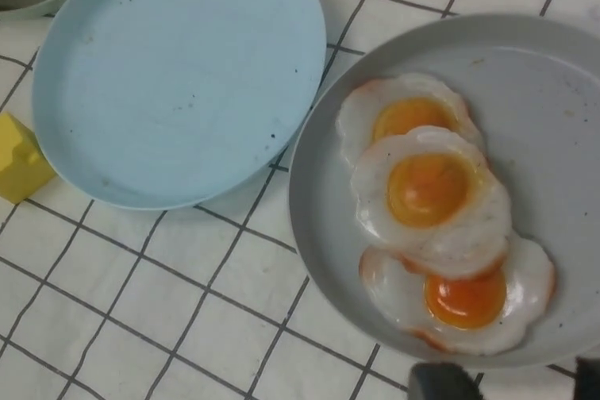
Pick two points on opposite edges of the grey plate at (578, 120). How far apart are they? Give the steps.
Real span ≈ 18.3 cm
Opposite edges: (492, 15), (492, 368)
Span in the image = 368 - 15 = 353 px
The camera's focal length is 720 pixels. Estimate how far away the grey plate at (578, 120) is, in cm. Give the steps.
Depth = focal length × real span / span in the image = 720 × 18.3 / 353 = 37.3 cm
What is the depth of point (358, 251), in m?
0.373
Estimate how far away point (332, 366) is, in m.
0.363
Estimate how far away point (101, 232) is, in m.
0.429
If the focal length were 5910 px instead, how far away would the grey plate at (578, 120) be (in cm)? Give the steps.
Depth = focal length × real span / span in the image = 5910 × 18.3 / 353 = 306.4 cm
